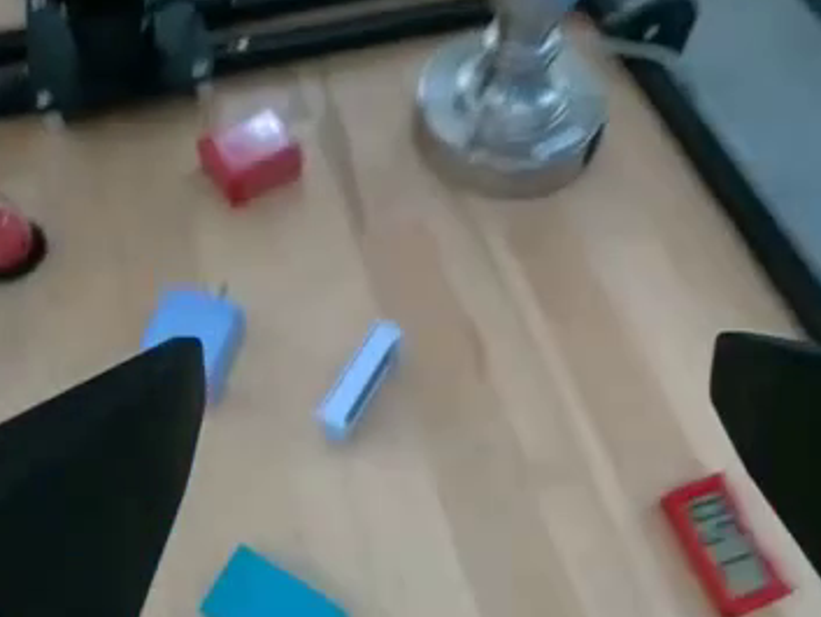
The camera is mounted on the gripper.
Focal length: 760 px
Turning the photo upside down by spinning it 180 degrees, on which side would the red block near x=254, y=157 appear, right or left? Right
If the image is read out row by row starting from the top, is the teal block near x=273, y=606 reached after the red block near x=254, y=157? Yes
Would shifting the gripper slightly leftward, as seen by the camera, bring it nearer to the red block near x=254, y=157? Yes
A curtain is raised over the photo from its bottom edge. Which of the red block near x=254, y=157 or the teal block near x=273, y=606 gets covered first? The teal block
